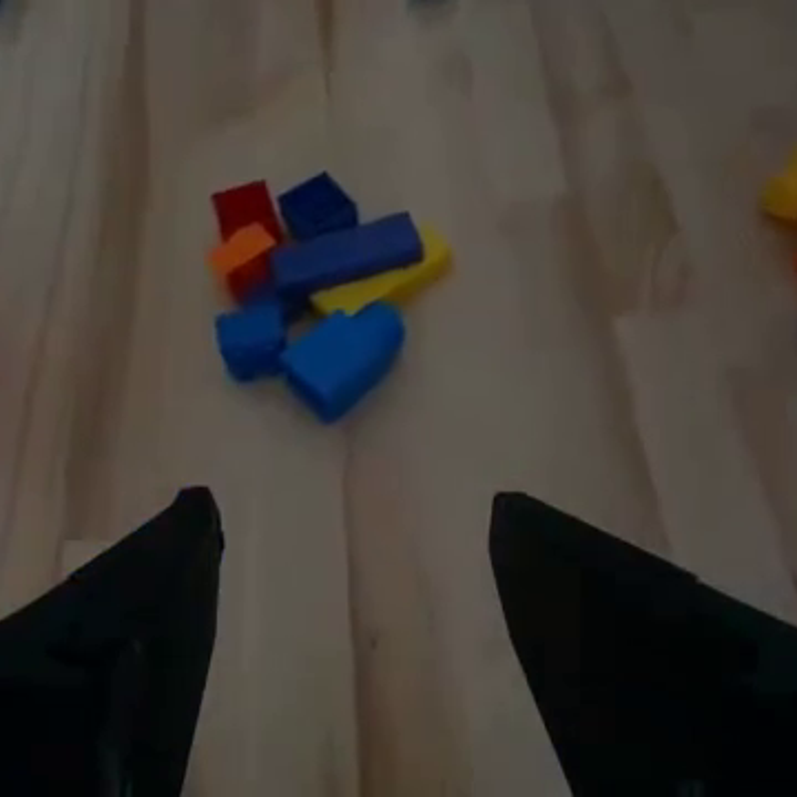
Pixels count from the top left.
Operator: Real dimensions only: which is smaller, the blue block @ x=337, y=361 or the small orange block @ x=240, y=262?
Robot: small orange block
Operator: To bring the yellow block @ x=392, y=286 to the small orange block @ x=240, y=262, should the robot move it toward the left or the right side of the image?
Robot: left
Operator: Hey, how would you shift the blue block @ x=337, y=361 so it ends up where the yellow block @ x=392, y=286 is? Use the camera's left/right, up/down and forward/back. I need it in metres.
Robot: right by 0.030 / up by 0.041 / forward by 0.032
